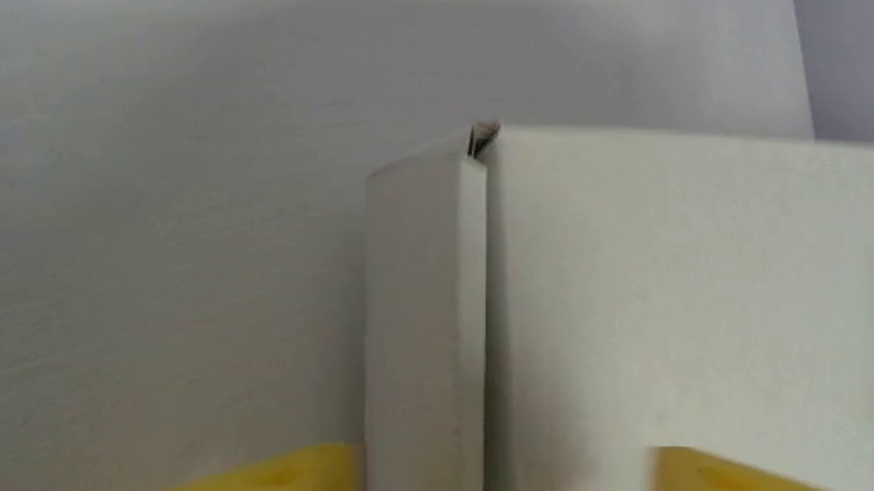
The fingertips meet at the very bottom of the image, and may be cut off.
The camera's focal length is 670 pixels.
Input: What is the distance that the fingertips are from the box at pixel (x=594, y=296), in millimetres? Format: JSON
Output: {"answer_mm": 29}
